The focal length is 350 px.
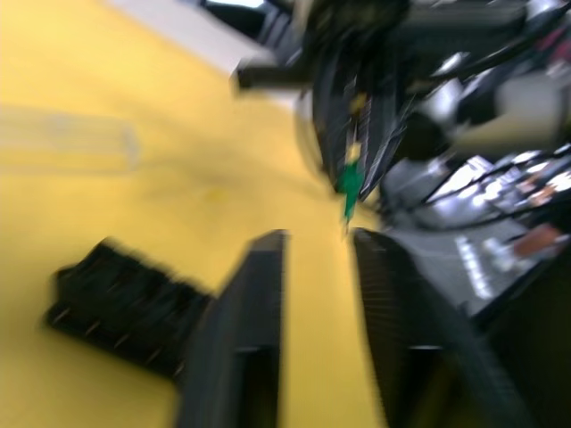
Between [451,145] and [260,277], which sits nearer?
[260,277]

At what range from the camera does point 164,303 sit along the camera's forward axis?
0.163 metres

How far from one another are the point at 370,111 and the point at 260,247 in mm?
69

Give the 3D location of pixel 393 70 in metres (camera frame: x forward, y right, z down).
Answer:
(0.137, 0.042, -0.055)

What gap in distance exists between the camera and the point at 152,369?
0.537 ft

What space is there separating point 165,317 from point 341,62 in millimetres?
131

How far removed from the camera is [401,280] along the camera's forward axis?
70 mm

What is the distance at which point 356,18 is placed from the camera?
134mm

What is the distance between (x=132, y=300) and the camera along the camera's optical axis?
15.7 centimetres

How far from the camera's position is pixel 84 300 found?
0.502ft

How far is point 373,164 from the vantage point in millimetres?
124

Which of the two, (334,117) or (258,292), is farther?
(334,117)

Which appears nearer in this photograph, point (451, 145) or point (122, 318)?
point (122, 318)

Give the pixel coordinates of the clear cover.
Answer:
(66, 144)

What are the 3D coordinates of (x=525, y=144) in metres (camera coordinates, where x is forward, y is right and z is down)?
(0.311, 0.215, -0.060)

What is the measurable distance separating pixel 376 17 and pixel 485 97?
0.229 meters

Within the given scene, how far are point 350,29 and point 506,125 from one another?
0.791 feet

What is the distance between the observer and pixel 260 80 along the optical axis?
186mm
